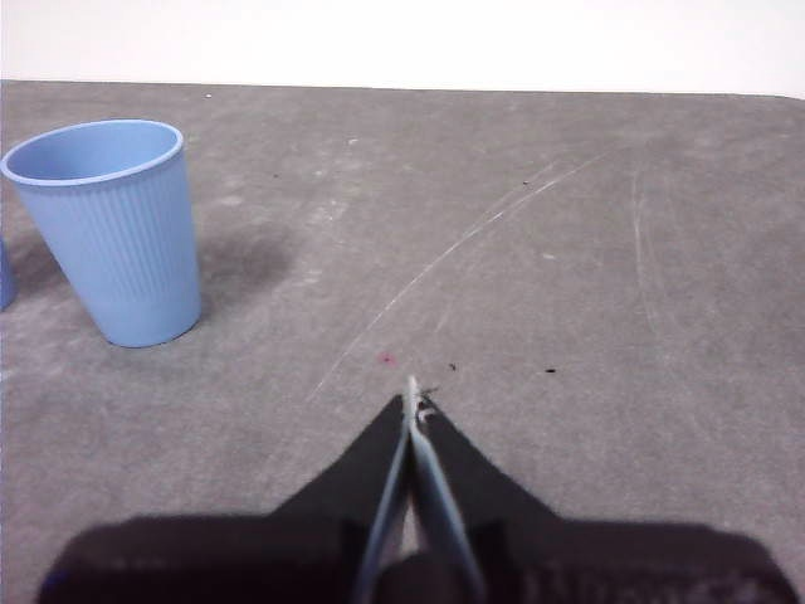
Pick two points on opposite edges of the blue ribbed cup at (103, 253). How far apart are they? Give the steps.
Actual span ≈ 12.1 cm
Edges: (88, 124), (114, 342)
Apparent span = √((114 - 88)² + (342 - 124)²) = 220 px
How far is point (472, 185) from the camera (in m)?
0.492
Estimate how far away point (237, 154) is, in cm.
54.9
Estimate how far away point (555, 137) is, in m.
0.579
